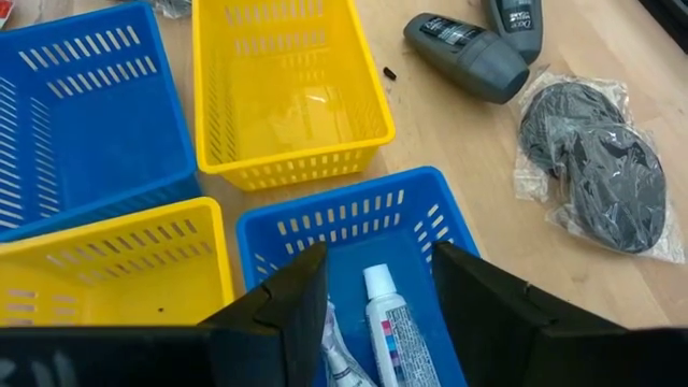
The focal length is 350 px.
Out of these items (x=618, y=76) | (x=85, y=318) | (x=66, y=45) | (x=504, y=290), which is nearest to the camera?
(x=504, y=290)

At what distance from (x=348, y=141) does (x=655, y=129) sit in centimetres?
24.7

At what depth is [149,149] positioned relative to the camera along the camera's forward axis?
10.16 inches

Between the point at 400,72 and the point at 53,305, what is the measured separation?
0.941 feet

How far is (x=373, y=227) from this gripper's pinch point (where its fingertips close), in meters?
0.111

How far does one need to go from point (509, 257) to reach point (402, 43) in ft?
0.670

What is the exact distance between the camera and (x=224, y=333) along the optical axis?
1.46 inches

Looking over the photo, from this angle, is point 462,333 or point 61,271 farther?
point 61,271

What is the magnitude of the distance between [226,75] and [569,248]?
28.0 cm

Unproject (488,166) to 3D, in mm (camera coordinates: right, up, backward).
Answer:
(107, 23, -261)

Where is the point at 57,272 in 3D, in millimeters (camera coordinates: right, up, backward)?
(-159, -42, -190)

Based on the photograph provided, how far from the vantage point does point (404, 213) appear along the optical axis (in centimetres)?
21.8

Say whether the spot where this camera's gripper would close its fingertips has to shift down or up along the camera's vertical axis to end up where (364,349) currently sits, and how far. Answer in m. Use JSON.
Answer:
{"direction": "down", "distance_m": 0.071}

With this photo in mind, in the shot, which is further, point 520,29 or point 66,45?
point 520,29

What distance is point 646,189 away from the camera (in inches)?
9.32

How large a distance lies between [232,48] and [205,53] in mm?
51

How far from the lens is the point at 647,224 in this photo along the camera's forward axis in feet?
0.750

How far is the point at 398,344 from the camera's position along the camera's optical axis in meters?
0.187

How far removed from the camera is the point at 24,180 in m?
0.213

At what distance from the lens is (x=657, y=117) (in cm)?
28.4

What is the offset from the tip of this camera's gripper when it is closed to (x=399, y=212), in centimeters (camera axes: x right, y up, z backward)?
(2.2, 0.9, -10.6)

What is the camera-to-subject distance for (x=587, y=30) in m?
0.326

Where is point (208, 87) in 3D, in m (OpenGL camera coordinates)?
(-0.089, 0.070, -0.222)

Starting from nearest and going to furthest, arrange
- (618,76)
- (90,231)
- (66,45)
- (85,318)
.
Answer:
(90,231) < (85,318) < (66,45) < (618,76)

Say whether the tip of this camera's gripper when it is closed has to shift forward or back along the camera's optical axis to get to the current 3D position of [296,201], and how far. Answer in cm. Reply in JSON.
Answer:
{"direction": "forward", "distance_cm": 7.4}

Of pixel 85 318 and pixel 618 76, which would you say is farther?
pixel 618 76

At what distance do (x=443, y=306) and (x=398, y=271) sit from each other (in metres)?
0.128
